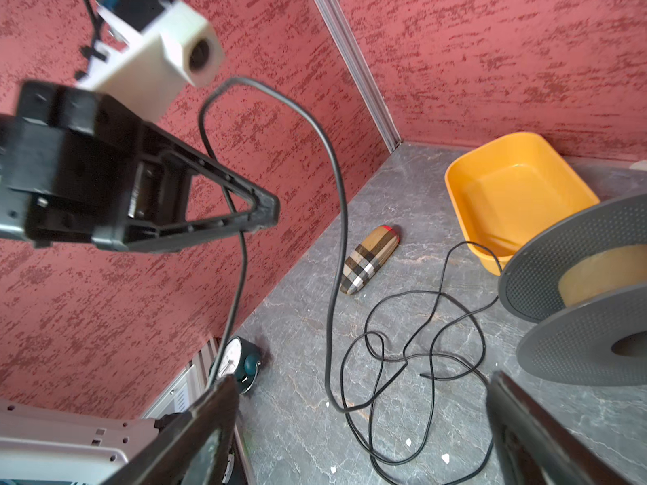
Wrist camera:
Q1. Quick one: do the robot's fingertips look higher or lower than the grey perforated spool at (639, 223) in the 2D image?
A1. In the 2D image, the robot's fingertips appear lower than the grey perforated spool at (639, 223).

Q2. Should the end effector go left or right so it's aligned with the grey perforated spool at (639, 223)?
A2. Easy: right.

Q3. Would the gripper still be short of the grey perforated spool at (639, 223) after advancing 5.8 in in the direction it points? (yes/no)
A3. no

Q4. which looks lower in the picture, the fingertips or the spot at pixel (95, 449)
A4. The spot at pixel (95, 449) is lower in the picture.

